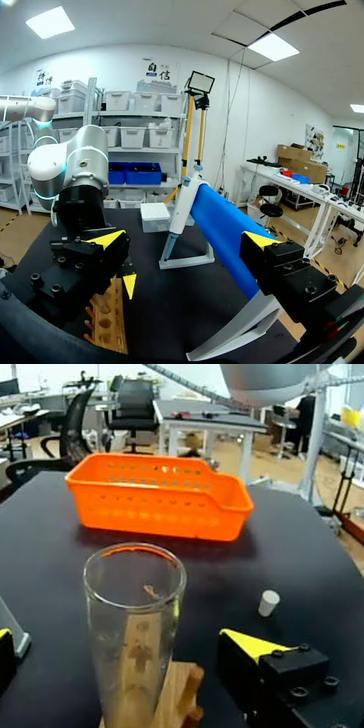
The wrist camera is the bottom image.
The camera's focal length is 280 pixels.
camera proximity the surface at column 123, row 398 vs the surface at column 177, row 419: the surface at column 177, row 419
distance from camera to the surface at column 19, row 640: 23 centimeters
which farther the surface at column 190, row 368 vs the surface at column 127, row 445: the surface at column 190, row 368
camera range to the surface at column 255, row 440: 434 centimeters
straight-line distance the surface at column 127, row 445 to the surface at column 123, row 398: 70 centimeters
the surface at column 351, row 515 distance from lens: 262 centimeters
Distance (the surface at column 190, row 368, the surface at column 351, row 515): 364 centimeters
